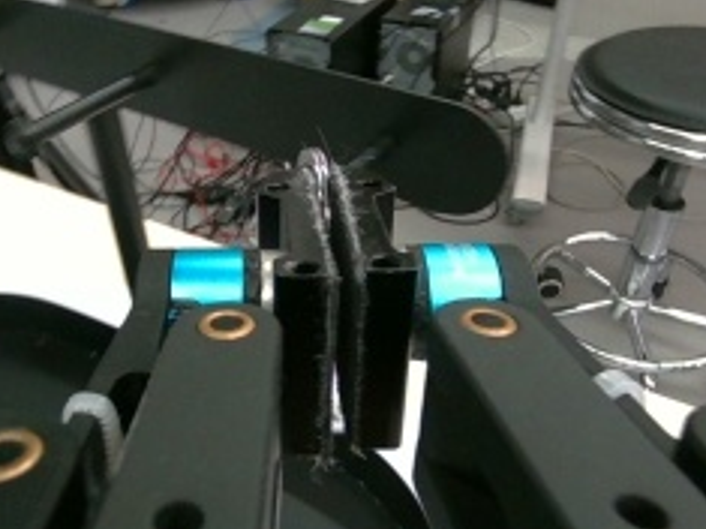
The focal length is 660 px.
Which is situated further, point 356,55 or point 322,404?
point 356,55

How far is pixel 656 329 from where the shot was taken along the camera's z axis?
1243 millimetres

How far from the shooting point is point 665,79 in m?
0.845

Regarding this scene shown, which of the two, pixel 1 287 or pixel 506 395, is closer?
pixel 506 395

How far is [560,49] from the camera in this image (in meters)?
1.621

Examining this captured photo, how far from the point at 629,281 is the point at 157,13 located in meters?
1.987

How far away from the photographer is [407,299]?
8.8 centimetres

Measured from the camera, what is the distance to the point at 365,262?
88 millimetres

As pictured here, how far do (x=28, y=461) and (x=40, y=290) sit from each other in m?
0.335

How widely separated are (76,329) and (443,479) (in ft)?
0.913

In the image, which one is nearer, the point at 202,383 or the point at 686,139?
the point at 202,383

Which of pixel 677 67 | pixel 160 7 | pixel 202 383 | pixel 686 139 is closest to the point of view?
pixel 202 383

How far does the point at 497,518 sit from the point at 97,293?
32.7 centimetres

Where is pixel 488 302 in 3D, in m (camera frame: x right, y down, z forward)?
(0.016, 0.004, 0.080)

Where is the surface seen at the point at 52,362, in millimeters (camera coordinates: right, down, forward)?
(-151, 49, 312)

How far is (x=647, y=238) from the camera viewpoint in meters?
1.086

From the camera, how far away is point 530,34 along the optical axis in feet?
6.999

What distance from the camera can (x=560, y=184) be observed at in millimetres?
1611

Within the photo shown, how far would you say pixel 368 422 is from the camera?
0.095 m

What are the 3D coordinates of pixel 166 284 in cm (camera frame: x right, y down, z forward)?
(-2.6, 0.3, 8.8)

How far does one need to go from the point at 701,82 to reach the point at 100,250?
0.759 metres

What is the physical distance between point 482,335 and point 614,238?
52.08 inches

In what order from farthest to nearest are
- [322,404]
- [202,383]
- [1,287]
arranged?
[1,287]
[322,404]
[202,383]
